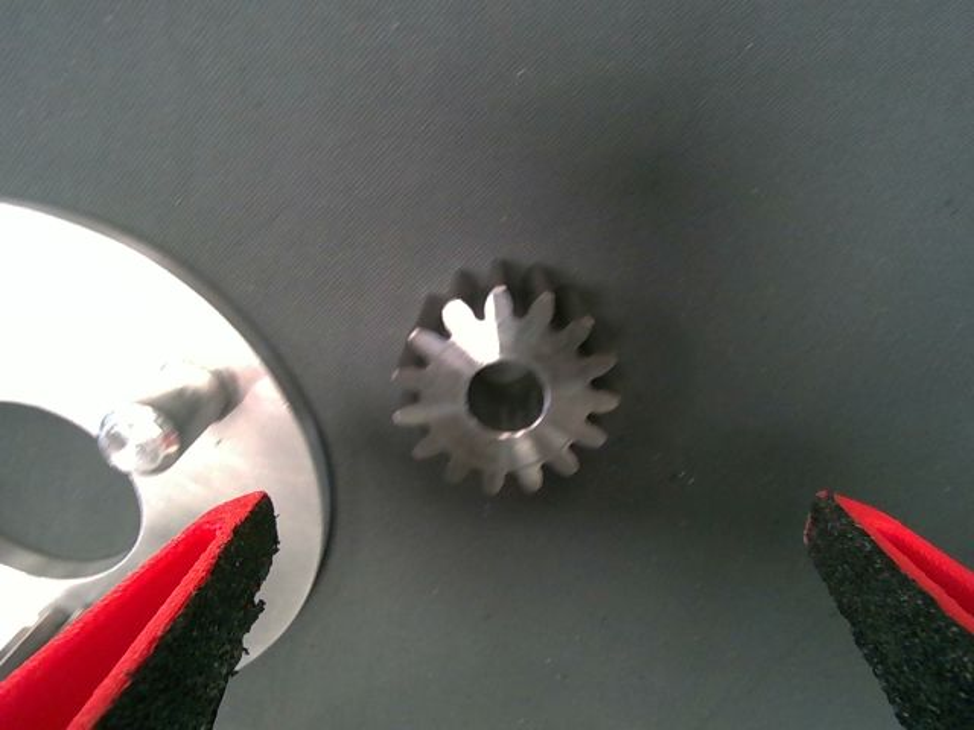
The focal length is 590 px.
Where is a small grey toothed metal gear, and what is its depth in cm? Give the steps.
Pixel: (498, 358)
Edges: (413, 392), (596, 386)
Size in pixels = √((596 - 413)² + (392 - 386)²) = 183 px
Real size ≈ 3.4 cm
Distance from the camera = focal length × real size / size in pixels = 590 × 3.4 / 183 = 11.0 cm
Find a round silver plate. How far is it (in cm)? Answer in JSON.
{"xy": [96, 312], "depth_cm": 11.8}
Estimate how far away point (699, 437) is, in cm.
13.8
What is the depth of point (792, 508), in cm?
14.6
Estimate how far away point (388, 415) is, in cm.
13.5
